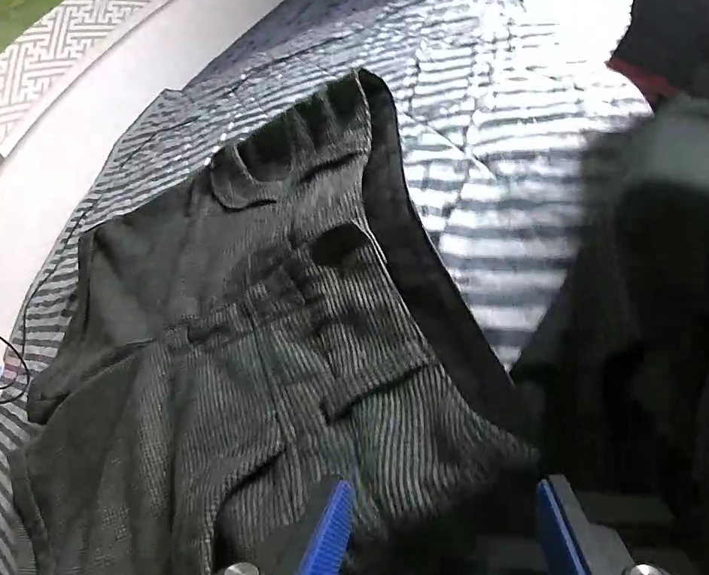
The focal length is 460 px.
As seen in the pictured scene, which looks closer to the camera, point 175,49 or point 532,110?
point 532,110

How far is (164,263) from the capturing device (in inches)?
14.97

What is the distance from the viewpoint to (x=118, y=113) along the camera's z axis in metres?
0.803

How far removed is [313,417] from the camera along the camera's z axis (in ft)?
0.679

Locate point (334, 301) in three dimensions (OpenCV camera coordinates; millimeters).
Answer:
(-10, 7, 243)

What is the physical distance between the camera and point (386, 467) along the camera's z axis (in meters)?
0.165

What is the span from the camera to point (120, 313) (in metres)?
0.370

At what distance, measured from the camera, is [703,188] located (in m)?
0.096

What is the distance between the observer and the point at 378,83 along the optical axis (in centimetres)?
35.2

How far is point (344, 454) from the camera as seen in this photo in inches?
7.31

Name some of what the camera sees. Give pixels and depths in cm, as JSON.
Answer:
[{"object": "pants", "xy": [260, 334], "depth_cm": 25.9}]

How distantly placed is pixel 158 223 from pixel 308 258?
24.0 cm

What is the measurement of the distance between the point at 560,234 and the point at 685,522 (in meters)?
0.149

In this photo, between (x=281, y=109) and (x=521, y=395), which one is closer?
(x=521, y=395)

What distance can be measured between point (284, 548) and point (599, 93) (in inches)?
12.59

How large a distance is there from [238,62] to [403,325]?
793 millimetres

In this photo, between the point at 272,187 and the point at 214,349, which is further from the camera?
the point at 272,187

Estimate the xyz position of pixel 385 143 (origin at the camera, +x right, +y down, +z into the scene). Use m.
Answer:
(0.019, -0.103, 0.318)
